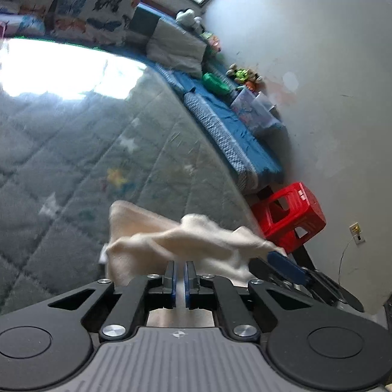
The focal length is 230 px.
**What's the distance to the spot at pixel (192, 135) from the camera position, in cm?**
36.2cm.

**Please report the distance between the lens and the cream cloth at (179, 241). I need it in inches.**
6.6in.

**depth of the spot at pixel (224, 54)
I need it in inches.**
78.6in.

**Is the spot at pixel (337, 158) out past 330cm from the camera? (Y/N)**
N.

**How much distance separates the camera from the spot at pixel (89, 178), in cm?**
18.0cm.

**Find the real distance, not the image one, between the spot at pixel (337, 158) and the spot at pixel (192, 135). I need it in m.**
1.623m.

